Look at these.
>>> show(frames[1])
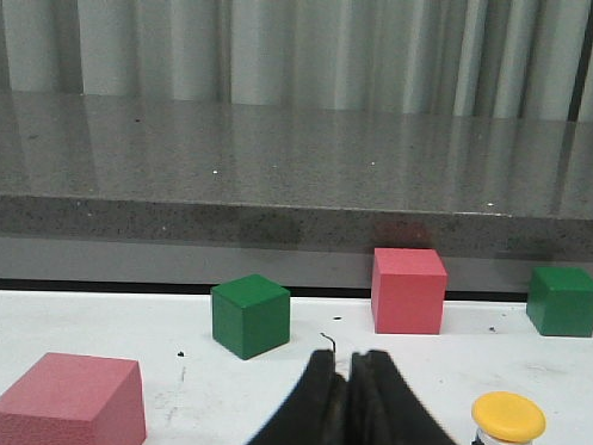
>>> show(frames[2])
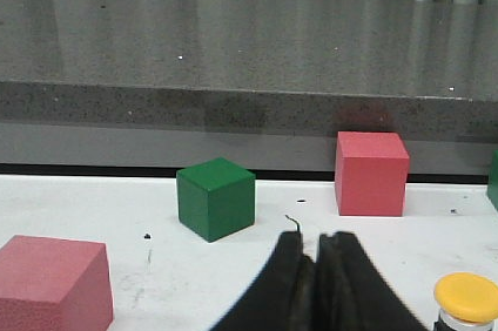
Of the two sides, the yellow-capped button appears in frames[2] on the right.
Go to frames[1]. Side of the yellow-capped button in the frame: right.
